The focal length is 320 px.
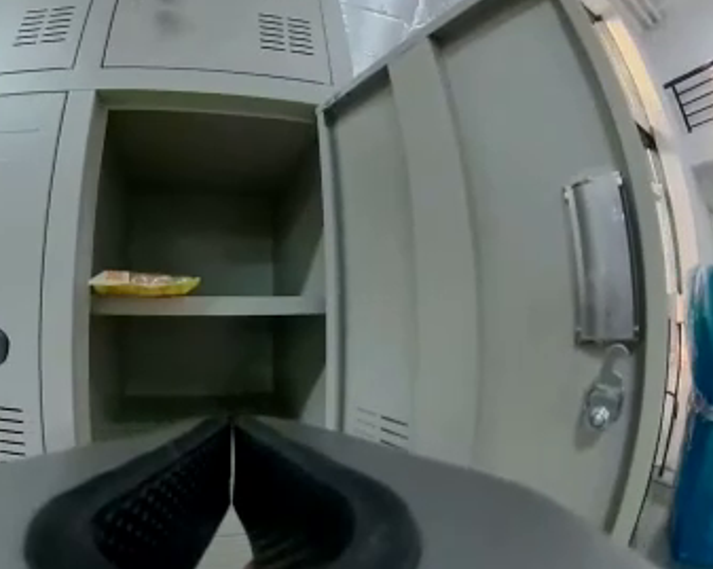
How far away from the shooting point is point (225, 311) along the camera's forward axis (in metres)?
0.313

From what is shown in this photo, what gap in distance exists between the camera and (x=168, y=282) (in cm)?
27.7

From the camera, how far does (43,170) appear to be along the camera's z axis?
181 mm

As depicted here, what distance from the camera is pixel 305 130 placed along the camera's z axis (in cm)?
39.8

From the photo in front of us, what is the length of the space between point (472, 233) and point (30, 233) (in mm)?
357

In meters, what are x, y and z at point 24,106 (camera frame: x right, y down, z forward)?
(-0.305, -0.173, 0.166)

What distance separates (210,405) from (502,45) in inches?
26.30

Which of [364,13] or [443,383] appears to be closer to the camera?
[443,383]

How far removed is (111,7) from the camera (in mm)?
206

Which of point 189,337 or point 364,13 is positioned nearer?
point 364,13

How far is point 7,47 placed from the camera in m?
0.146

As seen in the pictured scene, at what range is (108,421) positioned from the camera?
0.391 metres

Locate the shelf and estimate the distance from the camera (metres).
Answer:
[208,305], 0.305 metres

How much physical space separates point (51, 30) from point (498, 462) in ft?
1.854

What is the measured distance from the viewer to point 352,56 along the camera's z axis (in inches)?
13.85

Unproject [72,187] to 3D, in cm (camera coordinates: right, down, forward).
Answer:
(-24.3, -8.5, 19.7)

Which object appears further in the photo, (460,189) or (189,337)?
(189,337)

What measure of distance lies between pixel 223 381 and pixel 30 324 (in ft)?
1.592
